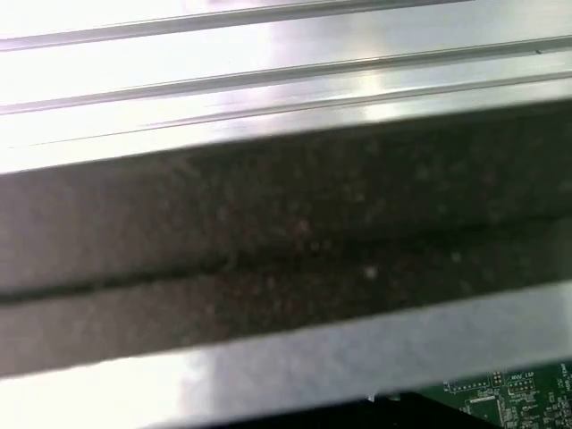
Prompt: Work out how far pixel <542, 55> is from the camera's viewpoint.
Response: 21.7 cm.

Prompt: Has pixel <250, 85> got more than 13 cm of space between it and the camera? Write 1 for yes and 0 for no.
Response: 1

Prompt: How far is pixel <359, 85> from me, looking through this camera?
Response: 21.0 cm.

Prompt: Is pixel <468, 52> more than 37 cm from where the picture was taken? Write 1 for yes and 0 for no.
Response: 0

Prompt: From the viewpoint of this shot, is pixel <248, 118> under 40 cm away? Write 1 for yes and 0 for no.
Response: 1

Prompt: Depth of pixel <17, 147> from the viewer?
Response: 19.6 cm.

